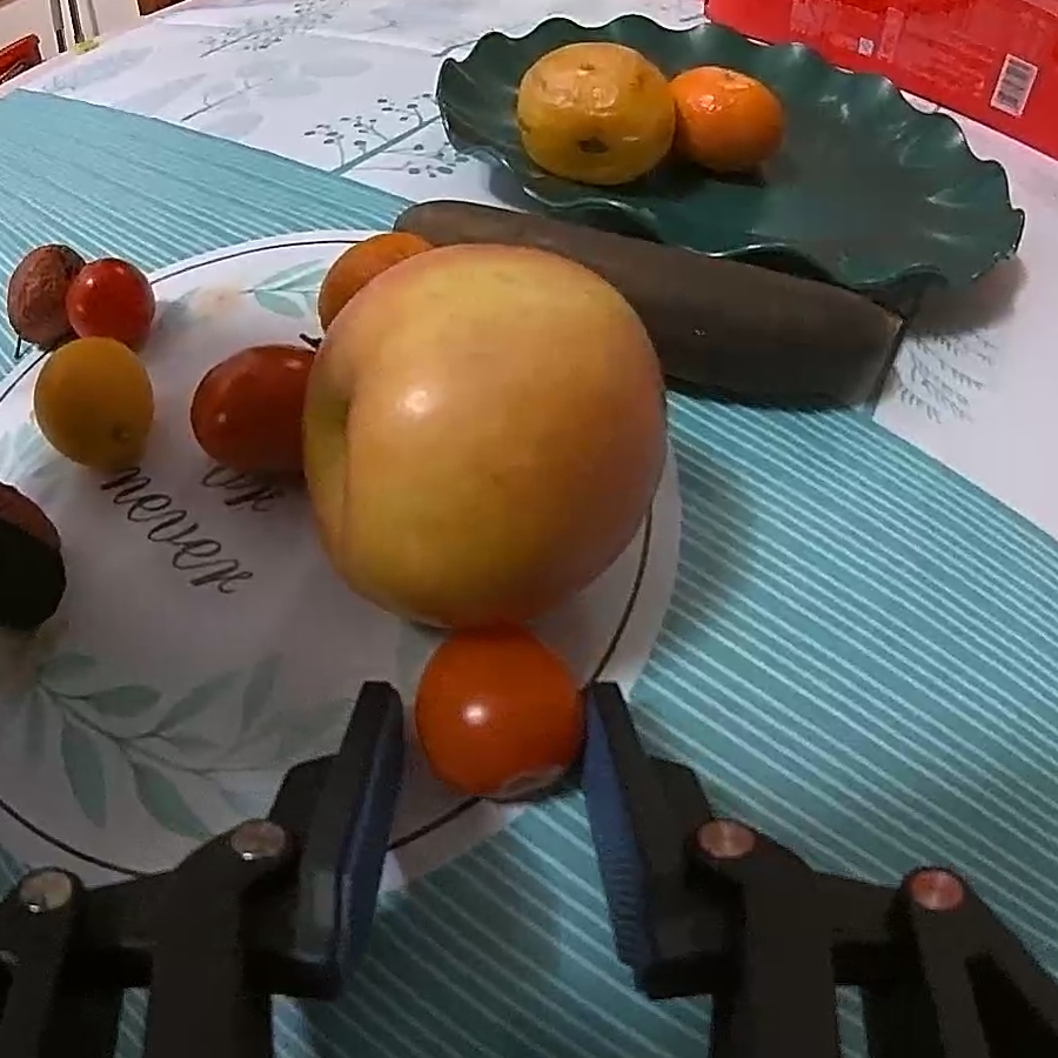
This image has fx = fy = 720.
From the image, the width of the big apple at (486, 436) is estimated at 6.1 cm.
